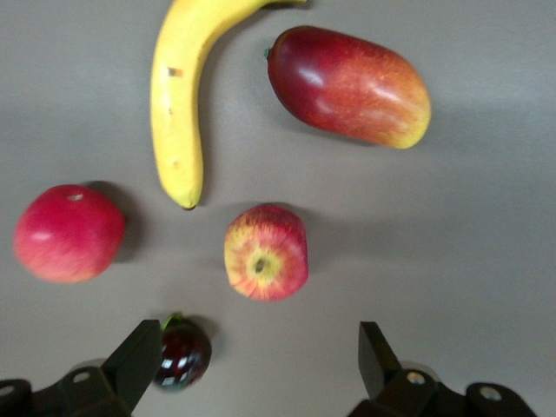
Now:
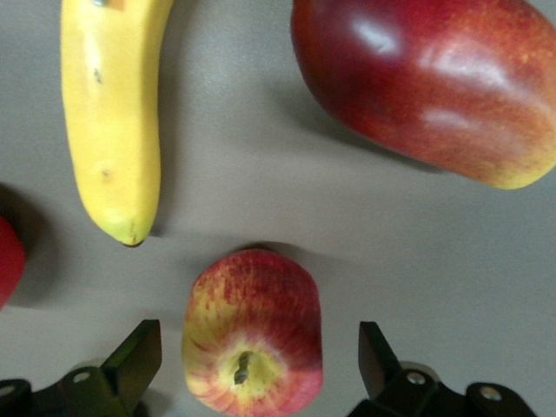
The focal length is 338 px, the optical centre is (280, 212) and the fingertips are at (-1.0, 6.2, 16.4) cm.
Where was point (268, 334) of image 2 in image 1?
[271, 241]
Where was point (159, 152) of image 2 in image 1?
[201, 151]
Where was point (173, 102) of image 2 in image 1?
[207, 121]
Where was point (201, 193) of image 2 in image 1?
[228, 174]
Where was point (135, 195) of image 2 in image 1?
[191, 175]
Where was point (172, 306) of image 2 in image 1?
[215, 252]
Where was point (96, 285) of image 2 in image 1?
[166, 242]
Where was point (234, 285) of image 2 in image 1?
[251, 218]
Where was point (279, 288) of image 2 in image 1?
[277, 218]
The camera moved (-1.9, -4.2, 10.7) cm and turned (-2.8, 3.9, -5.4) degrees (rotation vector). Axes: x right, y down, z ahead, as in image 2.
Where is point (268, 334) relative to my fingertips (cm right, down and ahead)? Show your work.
Same point in image 1: (271, 241)
Lens distortion: small
With the camera's turn undone = (271, 241) rotated by (2.8, -3.9, 5.4) degrees = (246, 222)
Parallax in y = 222 - 334 = -112 px
Pixels from centre = 222 - 212 = 10 px
Depth = (focal length · move down - pixels from centre · move ahead) / parallax = (338 · (-4.2) - 10 · 10.7) / (-112) = (-1419.6 - 107) / (-112) = -1526.6 / (-112) = 13.6 cm
Right of the camera = (x - centre x) · depth / focal length = (268 - 280) · 13.6 / 338 = -0.5 cm
Down from the camera = (y - centre y) · depth / focal length = (334 - 212) · 13.6 / 338 = 4.9 cm
Offset = (right, down, depth) - fingertips = (-0.5, 4.9, 13.6) - (-1.0, 6.2, 16.4) = (0.5, -1.3, -2.8) cm
Would closing now pinch that exact spot? maybe
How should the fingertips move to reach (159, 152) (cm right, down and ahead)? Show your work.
Same point in image 1: (201, 151)
Lens distortion: small
With the camera's turn undone = (201, 151) rotated by (2.8, -3.9, 5.4) degrees = (182, 124)
Parallax in y = 124 - 152 = -28 px
Pixels from centre = 124 - 212 = -88 px
Depth = (focal length · move down - pixels from centre · move ahead) / parallax = (338 · (-4.2) - (-88) · 10.7) / (-28) = (-1419.6 - (-941.6)) / (-28) = -478 / (-28) = 17.1 cm
Right of the camera = (x - centre x) · depth / focal length = (159 - 280) · 17.1 / 338 = -6.1 cm
Down from the camera = (y - centre y) · depth / focal length = (152 - 212) · 17.1 / 338 = -3.0 cm
Offset = (right, down, depth) - fingertips = (-6.1, -3.0, 17.1) - (-1.0, 6.2, 16.4) = (-5.1, -9.2, 0.7) cm
Would closing now pinch that exact spot? no
